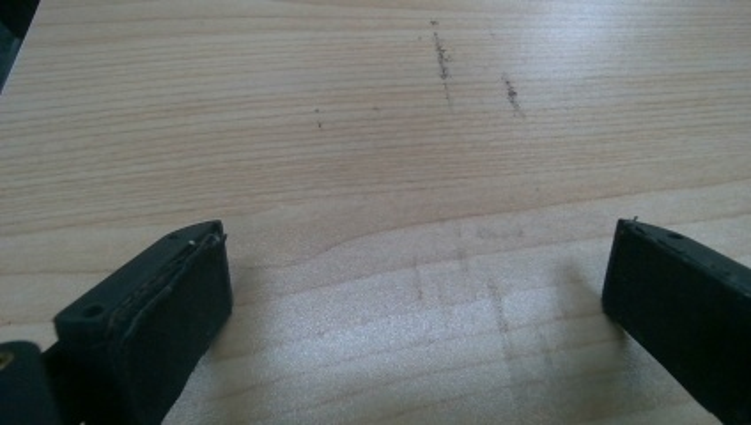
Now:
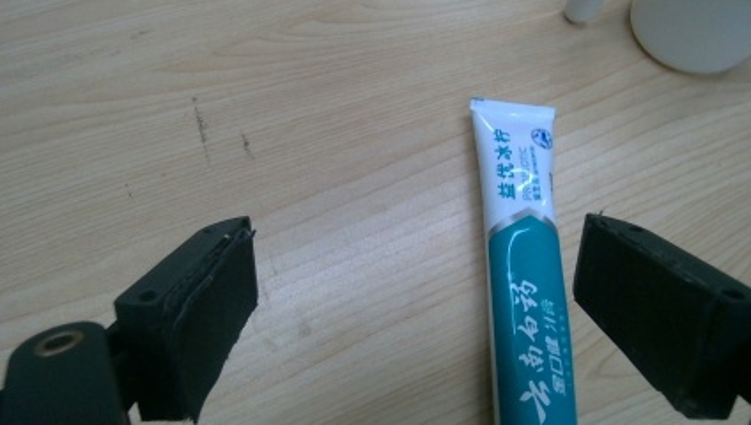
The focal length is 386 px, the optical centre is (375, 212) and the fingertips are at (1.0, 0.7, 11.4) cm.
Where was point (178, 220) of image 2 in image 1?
[391, 180]
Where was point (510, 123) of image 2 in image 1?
out of view
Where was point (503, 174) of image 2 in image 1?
out of view
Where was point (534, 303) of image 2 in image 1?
out of view
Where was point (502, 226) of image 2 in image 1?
out of view
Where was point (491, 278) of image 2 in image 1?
out of view
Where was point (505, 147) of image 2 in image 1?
out of view
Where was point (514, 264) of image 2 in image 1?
out of view
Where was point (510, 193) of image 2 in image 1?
out of view
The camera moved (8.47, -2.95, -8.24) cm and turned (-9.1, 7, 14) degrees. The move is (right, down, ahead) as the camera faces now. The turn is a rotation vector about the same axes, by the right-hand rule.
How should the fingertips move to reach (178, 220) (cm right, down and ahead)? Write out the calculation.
In image 1: (391, 180)
Lens distortion: small
With the camera's turn undone = (391, 180) rotated by (9.1, -7, -14) degrees = (328, 120)
Disparity in x = 328 - 178 = 150 px
Pixels from centre = 328 - 375 = -47 px
Depth = (focal length × move right - pixels from centre × move ahead) / disparity = (386 × 8.47 - (-47) × (-8.24)) / 150 = (3269.42 - 387.28) / 150 = 2882.14 / 150 = 19.2 cm
Right of the camera = (x - centre x) × depth / focal length = (178 - 375) × 19.2 / 386 = -9.8 cm
Down from the camera = (y - centre y) × depth / focal length = (220 - 212) × 19.2 / 386 = 0.4 cm
From the fingertips = (right, down, depth) - fingertips = (-9.8, 0.4, 19.2) - (1.0, 0.7, 11.4) = (-10.8, -0.3, 7.8) cm
Is that point where the fingertips would close? no
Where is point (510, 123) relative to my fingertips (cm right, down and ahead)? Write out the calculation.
In image 1: out of view, so can't triangulate
Depth by eye ≈ 19.3 cm
Right of the camera = (x - centre x) × depth / focal length = (510 - 375) × 19.3 / 386 = 6.8 cm
Down from the camera = (y - centre y) × depth / focal length = (123 - 212) × 19.3 / 386 = -4.5 cm
From the fingertips = (right, down, depth) - fingertips = (6.8, -4.5, 19.3) - (1.0, 0.7, 11.4) = (5.8, -5.2, 7.9) cm
Is that point where the fingertips would close? no
